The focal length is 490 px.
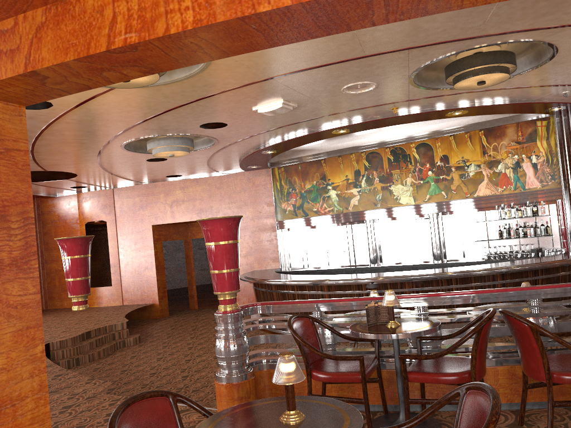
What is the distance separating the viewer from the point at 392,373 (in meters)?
3.81

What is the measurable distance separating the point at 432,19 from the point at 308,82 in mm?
1791

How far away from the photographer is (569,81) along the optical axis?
694 centimetres

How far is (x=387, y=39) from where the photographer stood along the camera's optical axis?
15.5 feet

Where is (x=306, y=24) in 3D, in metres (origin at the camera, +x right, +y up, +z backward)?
(0.06, 0.59, -1.49)

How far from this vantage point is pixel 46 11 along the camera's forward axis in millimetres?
1622

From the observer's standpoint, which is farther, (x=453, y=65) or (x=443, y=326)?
(x=443, y=326)

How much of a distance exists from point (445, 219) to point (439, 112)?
10.3 feet

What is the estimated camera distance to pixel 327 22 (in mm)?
1492

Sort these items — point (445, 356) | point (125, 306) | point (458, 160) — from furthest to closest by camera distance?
point (125, 306)
point (458, 160)
point (445, 356)

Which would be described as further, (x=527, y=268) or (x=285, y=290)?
(x=285, y=290)

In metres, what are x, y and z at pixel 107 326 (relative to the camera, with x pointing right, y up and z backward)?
(-3.51, -2.09, -9.78)

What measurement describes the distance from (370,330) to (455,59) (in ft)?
13.7

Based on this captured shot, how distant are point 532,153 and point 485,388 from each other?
28.4 feet

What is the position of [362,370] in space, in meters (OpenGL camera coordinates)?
(0.52, -1.00, -3.30)

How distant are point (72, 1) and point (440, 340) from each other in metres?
3.32

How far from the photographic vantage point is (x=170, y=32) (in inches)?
57.7

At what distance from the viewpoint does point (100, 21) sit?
1548 mm

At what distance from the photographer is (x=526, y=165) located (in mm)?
9344

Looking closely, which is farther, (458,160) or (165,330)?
(165,330)

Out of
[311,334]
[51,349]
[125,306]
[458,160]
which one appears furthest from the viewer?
[125,306]

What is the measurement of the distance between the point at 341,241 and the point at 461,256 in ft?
9.00

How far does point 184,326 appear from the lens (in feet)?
36.7
